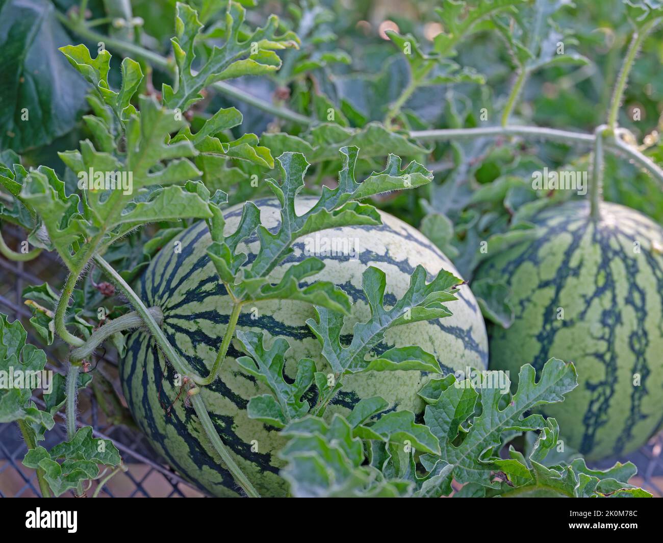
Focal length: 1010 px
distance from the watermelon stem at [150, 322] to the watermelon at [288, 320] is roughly 76 mm
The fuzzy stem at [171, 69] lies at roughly 689 mm from the camera.
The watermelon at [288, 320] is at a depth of 561 mm.
